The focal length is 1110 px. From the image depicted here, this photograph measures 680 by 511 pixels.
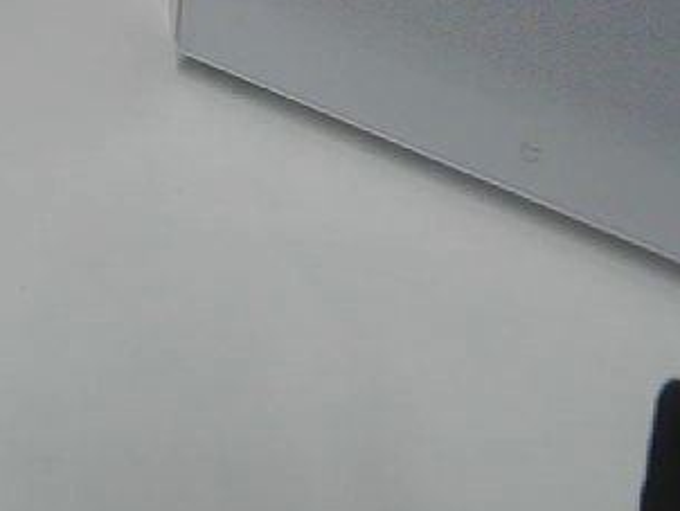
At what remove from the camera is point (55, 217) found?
1.538ft

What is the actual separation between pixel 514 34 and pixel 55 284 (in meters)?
0.205

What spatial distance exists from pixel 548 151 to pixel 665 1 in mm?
87

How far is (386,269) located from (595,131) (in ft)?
0.343

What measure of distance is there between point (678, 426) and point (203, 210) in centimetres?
37.7

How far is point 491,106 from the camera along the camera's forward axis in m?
0.437

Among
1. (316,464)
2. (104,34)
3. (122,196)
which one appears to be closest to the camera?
(316,464)

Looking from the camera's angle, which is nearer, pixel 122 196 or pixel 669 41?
pixel 669 41

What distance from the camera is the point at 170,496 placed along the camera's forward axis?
39.6 cm

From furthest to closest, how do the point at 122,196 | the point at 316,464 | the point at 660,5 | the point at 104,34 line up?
the point at 104,34
the point at 122,196
the point at 316,464
the point at 660,5

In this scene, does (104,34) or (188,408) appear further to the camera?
(104,34)

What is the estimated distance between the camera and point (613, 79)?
40.6 cm

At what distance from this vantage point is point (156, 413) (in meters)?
0.416

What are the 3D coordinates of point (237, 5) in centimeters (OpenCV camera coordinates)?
(-4.5, -11.2, 48.9)

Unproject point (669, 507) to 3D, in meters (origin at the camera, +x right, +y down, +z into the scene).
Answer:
(0.034, 0.026, 0.123)

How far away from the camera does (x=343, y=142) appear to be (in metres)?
0.520

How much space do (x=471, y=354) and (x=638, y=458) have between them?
0.071m

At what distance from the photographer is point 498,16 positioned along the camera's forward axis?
15.73 inches

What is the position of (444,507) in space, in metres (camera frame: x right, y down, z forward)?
(0.037, 0.090, 0.412)

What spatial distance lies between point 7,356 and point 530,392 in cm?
20.4

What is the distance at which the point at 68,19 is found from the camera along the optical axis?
1.815 feet

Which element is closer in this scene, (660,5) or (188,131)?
(660,5)

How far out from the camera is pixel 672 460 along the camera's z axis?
0.122 metres
